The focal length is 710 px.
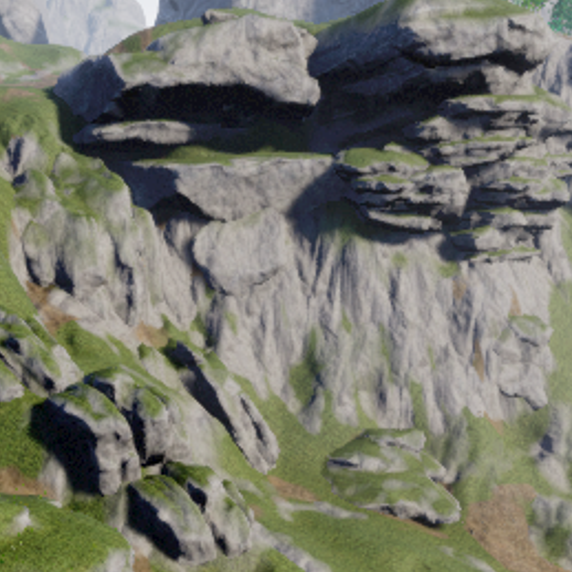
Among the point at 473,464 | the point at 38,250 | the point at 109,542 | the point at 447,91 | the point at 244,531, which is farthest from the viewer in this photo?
the point at 447,91

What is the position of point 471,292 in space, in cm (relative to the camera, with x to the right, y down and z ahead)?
(1800, 109, 7752)

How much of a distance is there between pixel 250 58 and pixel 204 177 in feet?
40.1

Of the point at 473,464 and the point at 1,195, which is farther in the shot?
the point at 473,464

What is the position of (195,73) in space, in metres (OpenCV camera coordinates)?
(-9.17, -20.07, 69.97)

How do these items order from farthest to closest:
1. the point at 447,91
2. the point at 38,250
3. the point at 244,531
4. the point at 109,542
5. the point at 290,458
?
the point at 447,91 → the point at 290,458 → the point at 38,250 → the point at 244,531 → the point at 109,542

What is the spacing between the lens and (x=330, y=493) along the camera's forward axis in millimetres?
62384

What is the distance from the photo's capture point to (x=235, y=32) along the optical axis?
72.2 metres

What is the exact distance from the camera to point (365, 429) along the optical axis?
6888 centimetres

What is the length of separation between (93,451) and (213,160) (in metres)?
41.6

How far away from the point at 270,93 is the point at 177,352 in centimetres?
2739

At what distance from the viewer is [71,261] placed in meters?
59.5

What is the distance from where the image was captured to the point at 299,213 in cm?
7528

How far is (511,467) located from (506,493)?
361 cm

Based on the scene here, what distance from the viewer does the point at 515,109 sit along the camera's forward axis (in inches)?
3031

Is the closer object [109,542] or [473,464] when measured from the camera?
[109,542]

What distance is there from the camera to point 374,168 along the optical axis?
73.1m

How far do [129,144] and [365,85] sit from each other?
24.3m

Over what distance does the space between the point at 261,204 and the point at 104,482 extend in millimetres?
42403

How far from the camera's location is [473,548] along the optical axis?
60494mm

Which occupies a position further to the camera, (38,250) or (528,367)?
(528,367)

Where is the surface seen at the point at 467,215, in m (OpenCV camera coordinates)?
(17.93, -6.90, 80.37)

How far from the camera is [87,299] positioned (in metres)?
58.9
